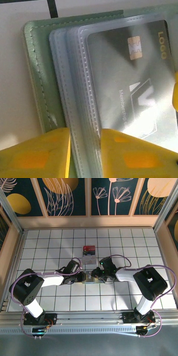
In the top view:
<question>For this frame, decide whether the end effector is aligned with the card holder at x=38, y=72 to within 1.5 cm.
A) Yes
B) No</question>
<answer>B</answer>
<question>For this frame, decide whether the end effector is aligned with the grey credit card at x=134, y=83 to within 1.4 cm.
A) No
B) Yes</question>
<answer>A</answer>
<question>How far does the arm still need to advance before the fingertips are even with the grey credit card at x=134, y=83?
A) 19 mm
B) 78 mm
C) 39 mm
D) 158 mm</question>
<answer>A</answer>
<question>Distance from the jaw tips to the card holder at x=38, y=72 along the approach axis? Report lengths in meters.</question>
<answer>0.012 m</answer>
